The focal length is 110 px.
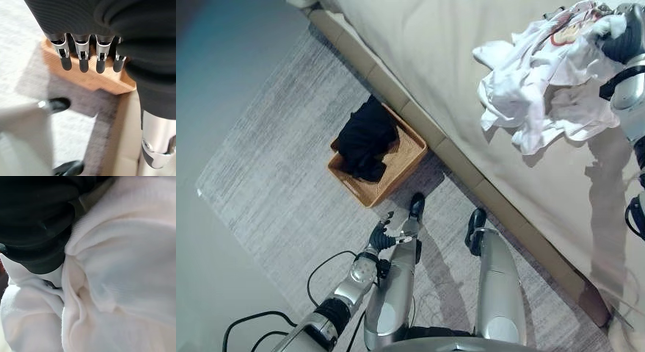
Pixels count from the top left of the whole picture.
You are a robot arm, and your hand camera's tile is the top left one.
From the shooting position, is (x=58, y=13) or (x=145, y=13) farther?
(x=58, y=13)

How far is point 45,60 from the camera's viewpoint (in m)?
0.426

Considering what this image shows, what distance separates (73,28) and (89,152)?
582mm

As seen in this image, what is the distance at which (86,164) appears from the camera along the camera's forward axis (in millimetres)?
527

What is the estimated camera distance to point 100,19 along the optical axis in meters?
0.064

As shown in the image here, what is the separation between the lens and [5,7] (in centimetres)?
58.2

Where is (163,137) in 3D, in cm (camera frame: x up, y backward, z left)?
(-2.9, -6.4, -4.4)

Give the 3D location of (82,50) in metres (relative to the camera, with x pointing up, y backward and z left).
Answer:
(0.048, -0.152, 0.007)

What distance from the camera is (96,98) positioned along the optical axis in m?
0.618

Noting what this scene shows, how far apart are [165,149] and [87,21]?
9.2cm

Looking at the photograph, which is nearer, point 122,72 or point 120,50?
point 120,50

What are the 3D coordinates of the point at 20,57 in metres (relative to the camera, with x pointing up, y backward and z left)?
(0.139, -0.547, 0.314)

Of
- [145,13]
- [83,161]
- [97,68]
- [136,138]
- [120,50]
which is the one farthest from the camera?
[83,161]

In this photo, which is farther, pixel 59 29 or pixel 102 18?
pixel 59 29

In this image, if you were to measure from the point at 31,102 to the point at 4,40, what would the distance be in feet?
1.031

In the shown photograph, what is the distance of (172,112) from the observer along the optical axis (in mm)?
55

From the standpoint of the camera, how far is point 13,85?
20.10 inches

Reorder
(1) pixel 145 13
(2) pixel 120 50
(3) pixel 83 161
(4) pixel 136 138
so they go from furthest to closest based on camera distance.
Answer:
(3) pixel 83 161, (4) pixel 136 138, (2) pixel 120 50, (1) pixel 145 13

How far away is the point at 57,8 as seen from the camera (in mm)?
66

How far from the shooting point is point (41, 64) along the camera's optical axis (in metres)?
0.569

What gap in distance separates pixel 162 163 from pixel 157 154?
0.011m

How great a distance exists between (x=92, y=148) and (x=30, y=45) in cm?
59.1

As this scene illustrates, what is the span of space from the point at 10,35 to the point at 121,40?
65.9cm
